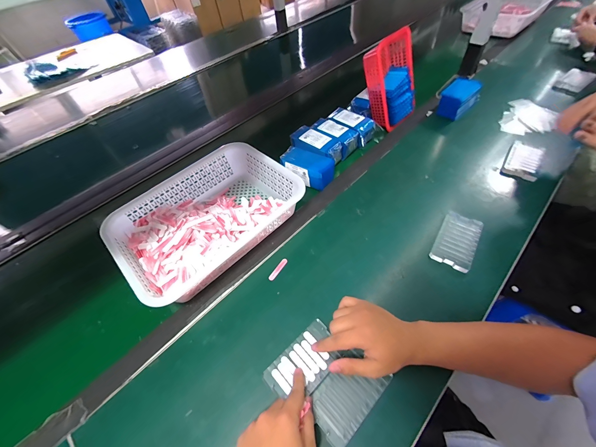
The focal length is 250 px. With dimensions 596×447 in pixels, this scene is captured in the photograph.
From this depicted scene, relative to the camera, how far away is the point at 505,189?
57.1cm

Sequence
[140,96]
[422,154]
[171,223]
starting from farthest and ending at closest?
[140,96]
[422,154]
[171,223]

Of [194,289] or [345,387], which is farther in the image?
[194,289]

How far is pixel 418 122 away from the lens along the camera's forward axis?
0.773m

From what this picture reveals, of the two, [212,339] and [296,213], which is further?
[296,213]

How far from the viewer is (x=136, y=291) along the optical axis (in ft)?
1.360

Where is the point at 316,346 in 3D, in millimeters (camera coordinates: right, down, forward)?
(26, 178, 367)

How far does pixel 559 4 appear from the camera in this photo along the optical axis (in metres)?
1.246

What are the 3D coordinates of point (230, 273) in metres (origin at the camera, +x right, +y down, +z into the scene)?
(-0.132, 0.098, 0.493)

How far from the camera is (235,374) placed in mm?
389

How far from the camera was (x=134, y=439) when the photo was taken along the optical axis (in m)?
0.357

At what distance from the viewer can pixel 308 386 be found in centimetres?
36.7

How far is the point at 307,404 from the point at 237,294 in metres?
0.210

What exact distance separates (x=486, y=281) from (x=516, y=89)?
0.822m

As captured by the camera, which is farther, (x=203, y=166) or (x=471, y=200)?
(x=203, y=166)

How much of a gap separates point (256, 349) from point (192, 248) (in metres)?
0.219

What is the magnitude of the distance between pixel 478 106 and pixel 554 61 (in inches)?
24.97

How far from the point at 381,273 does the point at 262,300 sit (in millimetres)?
223

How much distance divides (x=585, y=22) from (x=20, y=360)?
2.049 meters

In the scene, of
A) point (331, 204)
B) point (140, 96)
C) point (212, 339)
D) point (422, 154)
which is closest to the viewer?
point (212, 339)

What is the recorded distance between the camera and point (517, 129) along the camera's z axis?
0.701 meters

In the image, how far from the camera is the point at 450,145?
71.1cm

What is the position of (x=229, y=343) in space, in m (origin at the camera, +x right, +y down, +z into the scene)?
(-0.113, 0.197, 0.415)
